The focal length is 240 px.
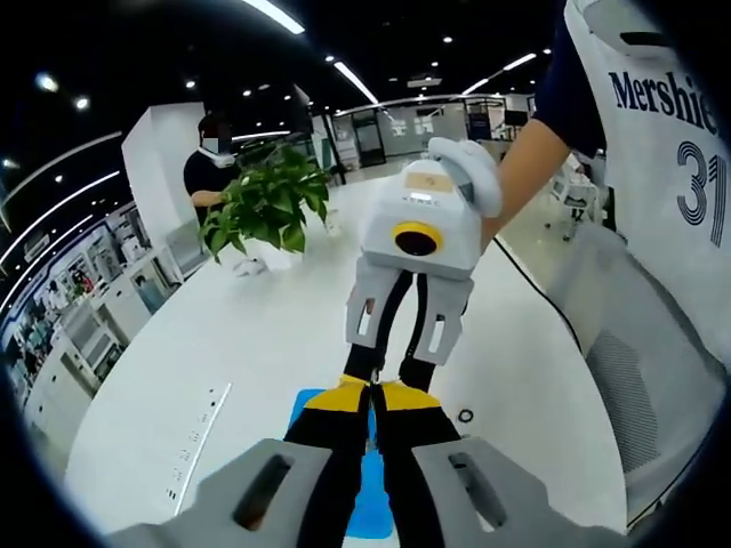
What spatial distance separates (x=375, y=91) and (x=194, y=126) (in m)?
4.292

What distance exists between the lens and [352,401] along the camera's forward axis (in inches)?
3.67

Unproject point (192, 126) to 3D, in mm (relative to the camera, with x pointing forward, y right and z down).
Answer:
(2249, -2560, -2159)

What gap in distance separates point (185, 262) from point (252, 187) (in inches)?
81.90

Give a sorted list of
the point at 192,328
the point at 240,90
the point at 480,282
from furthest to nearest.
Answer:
the point at 240,90 > the point at 192,328 > the point at 480,282

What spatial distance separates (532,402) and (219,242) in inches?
26.56

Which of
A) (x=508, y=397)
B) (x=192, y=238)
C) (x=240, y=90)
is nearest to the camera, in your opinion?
(x=508, y=397)

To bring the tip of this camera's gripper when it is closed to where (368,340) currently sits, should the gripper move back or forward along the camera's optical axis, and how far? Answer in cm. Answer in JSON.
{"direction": "forward", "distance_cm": 4.2}

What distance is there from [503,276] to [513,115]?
5251mm

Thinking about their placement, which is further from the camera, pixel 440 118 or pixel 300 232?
pixel 440 118

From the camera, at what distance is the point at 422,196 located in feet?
0.374

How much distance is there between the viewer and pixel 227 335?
46.7 cm

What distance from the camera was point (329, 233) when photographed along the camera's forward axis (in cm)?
81.4

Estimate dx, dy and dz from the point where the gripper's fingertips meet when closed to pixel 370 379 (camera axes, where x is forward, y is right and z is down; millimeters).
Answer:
(33, -3, 10)

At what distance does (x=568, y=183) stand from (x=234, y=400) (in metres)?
2.545

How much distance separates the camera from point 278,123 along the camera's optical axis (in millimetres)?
4519

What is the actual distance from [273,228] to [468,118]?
651.2 centimetres

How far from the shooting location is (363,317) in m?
0.165

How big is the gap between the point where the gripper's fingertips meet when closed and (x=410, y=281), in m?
0.091

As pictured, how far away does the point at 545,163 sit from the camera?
202mm

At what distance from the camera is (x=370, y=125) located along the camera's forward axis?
5.529 meters

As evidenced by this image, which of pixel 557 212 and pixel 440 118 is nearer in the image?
pixel 557 212

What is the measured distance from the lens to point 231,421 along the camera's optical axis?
27.7 centimetres

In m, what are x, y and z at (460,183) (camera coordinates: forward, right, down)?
(0.123, 0.051, -0.053)

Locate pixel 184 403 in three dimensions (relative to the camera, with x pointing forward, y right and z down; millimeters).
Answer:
(305, -350, 240)

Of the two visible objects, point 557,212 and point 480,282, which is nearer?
point 480,282

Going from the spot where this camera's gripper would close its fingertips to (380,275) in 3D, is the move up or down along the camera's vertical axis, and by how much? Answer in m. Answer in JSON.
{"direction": "up", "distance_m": 0.059}
